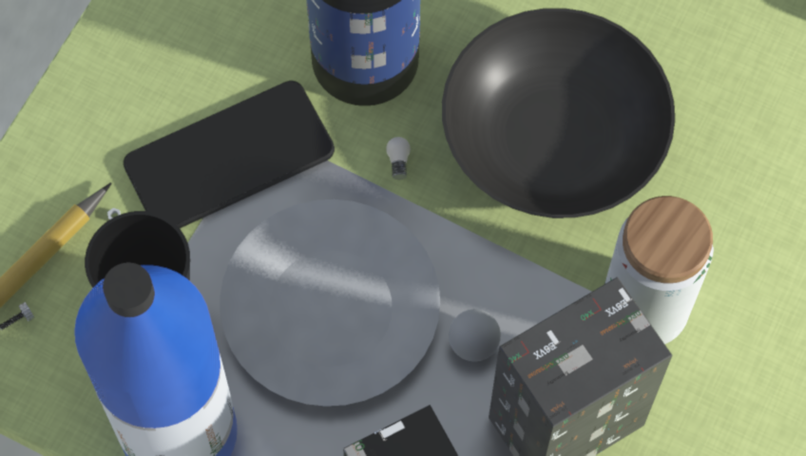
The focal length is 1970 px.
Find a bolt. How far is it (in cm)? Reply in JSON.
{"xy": [20, 315], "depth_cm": 151.6}
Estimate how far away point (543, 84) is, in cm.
159.8
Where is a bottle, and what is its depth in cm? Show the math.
Position in the image: (156, 364)
Opposite edges: (91, 381), (218, 348)
Apparent size = sqrt((218 - 91)**2 + (381 - 348)**2) = 131 px
Real size ~ 8.7 cm
Distance = focal length * real size / apparent size = 1970 * 8.7 / 131 = 130.8 cm
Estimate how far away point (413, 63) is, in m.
1.58
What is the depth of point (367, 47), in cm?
150.2
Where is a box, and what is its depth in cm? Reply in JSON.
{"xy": [579, 377], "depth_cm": 133.2}
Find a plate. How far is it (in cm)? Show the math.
Position in the image: (330, 302)
Opposite edges: (220, 303), (439, 303)
Apparent size = 439 - 220 = 219 px
Real size ~ 16.8 cm
Distance = focal length * real size / apparent size = 1970 * 16.8 / 219 = 151.1 cm
